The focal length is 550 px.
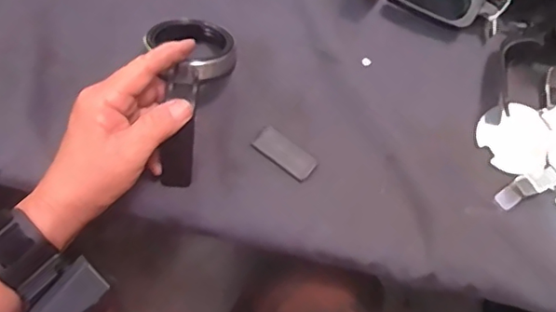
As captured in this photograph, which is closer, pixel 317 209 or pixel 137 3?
pixel 317 209

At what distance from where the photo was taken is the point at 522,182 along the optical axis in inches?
16.25

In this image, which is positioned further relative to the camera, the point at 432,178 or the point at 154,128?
the point at 432,178

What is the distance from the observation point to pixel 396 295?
858mm

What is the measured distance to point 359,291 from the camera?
48.0 cm

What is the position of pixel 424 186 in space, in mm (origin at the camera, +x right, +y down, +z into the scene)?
(110, 23, 420)

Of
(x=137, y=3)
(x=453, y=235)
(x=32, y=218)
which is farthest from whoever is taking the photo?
(x=137, y=3)

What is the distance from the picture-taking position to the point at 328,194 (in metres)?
0.41

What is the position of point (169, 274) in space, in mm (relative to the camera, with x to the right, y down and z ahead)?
(-164, 177, 837)

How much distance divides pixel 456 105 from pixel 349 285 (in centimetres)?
17.3

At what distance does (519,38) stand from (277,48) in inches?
7.67

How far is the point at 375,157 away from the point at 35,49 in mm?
288

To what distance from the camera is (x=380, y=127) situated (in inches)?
17.13

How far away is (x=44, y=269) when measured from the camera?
35.4 centimetres

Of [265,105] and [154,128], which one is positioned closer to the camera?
[154,128]

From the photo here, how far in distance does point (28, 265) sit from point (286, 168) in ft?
0.62

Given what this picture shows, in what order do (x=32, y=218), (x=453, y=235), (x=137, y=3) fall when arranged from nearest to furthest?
(x=32, y=218)
(x=453, y=235)
(x=137, y=3)

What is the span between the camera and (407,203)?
41.4 cm

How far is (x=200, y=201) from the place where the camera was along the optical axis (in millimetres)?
412

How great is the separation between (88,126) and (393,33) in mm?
265

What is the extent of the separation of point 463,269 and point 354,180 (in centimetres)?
9.8

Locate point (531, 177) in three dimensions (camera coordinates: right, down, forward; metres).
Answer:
(0.187, 0.015, 0.414)

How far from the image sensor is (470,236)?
16.14 inches
